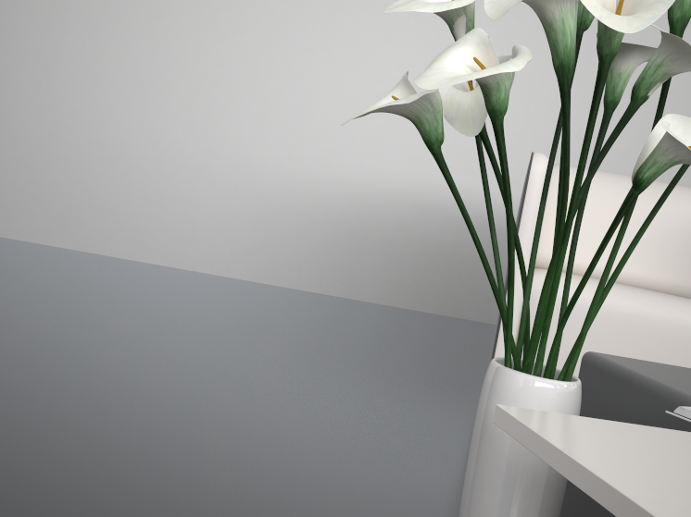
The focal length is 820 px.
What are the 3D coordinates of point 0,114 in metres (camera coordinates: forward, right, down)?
(3.40, -1.45, -0.61)

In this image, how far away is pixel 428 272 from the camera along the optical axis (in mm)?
3869

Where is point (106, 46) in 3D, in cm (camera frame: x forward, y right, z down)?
(345, -103, -91)

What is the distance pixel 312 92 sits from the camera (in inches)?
144

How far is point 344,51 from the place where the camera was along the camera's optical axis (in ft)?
12.0

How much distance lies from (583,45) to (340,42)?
122cm

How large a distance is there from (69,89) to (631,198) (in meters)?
3.10

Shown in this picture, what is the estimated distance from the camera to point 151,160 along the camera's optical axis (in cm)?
355

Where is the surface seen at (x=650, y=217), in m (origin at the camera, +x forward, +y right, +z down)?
(0.89, 0.33, -0.04)

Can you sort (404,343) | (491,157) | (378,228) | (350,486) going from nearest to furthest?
(491,157)
(350,486)
(404,343)
(378,228)

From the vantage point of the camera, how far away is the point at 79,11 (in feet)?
11.2

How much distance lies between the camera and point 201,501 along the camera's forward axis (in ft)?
3.94

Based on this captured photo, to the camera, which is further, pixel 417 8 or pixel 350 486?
pixel 350 486

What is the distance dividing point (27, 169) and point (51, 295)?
1215mm

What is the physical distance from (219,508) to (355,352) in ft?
4.45

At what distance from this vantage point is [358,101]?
3702 millimetres

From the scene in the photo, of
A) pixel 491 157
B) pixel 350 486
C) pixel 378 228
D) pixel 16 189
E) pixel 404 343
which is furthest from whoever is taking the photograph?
pixel 378 228

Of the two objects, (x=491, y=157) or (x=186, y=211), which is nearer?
(x=491, y=157)

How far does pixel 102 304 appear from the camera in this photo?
247 centimetres

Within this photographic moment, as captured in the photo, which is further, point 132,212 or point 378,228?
point 378,228

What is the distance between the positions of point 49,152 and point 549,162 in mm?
2942

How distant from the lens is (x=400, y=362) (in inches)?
99.8

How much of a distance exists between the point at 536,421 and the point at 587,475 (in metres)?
0.11
